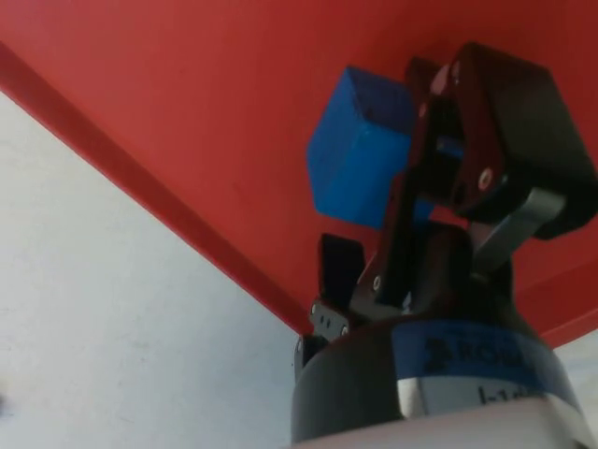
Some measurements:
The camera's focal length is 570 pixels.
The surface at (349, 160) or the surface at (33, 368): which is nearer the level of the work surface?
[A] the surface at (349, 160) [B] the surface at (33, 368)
[B] the surface at (33, 368)
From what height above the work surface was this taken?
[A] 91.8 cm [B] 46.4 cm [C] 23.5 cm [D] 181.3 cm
[C] 23.5 cm
